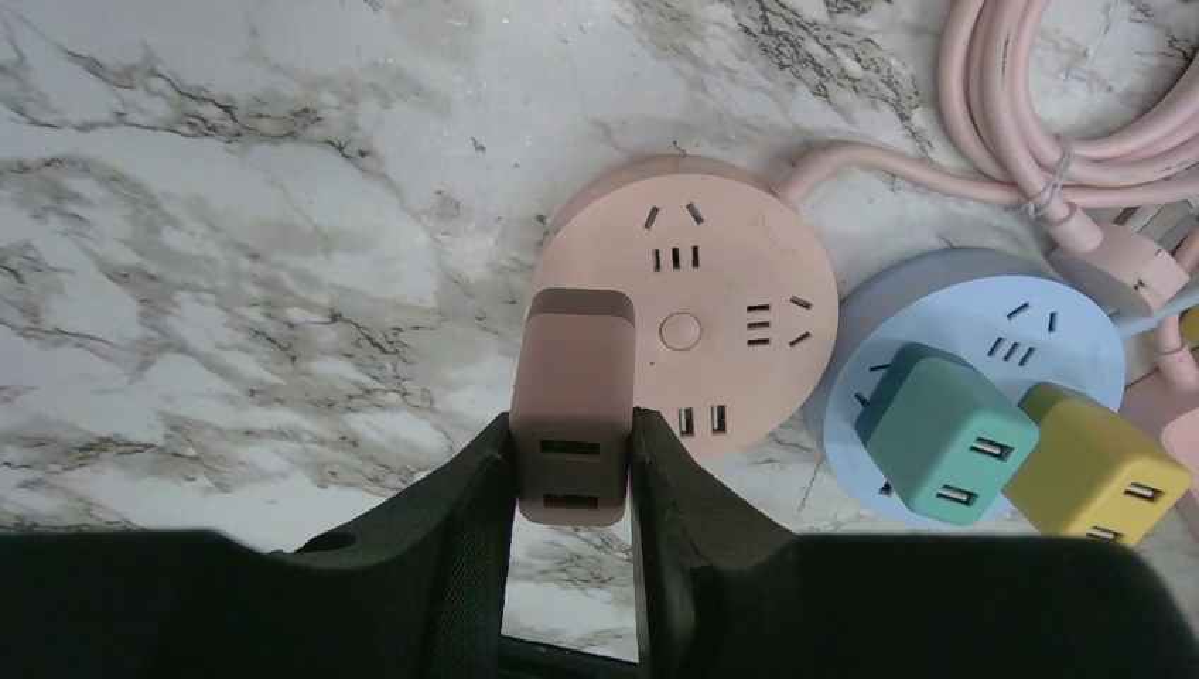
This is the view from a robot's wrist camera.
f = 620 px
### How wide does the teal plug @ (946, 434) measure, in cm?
4.9 centimeters

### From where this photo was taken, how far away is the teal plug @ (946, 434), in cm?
17.7 centimeters

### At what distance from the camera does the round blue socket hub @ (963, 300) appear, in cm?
20.4 centimeters

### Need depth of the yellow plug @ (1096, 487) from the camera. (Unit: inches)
7.2 inches

